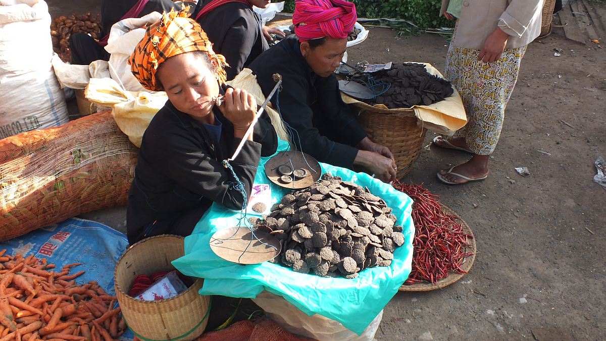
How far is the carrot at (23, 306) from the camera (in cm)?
214.8
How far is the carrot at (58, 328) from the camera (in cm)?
209.4
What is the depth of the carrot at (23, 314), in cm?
212.7
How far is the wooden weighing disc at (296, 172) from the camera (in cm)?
232.6
